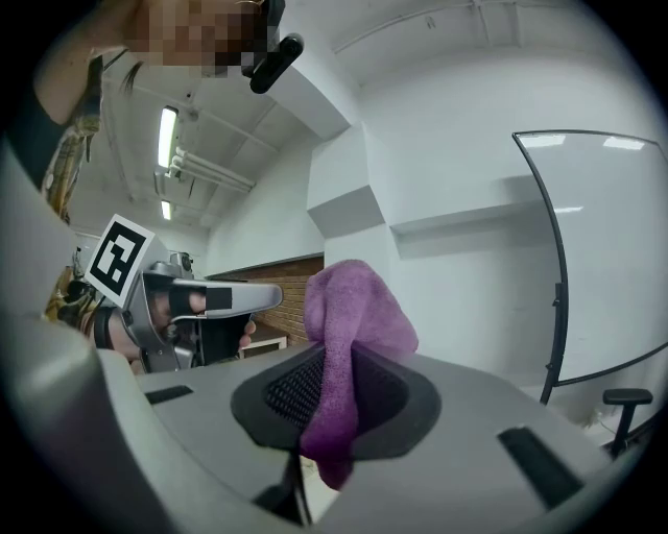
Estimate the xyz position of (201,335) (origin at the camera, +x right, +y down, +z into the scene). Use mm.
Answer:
(-139, 72, 124)

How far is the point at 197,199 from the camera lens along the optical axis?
2973 millimetres

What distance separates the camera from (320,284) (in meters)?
0.115

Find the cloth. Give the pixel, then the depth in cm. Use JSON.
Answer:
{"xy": [347, 342], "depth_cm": 9.8}

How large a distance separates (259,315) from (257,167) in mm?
2369

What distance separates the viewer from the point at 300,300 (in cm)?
134.4

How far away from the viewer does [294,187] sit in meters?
1.447

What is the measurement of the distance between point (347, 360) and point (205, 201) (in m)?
4.765

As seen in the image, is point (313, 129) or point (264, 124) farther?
point (264, 124)

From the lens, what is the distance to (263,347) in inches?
61.47

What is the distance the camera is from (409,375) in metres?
0.058

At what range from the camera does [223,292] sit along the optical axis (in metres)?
0.119

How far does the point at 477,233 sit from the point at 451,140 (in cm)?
50.7

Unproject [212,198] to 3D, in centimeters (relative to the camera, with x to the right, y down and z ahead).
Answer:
(-289.1, -152.6, 293.7)

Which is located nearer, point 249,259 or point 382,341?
point 382,341

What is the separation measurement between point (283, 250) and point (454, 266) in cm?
127.1

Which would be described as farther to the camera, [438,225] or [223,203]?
[223,203]

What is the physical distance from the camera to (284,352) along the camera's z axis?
0.085 m
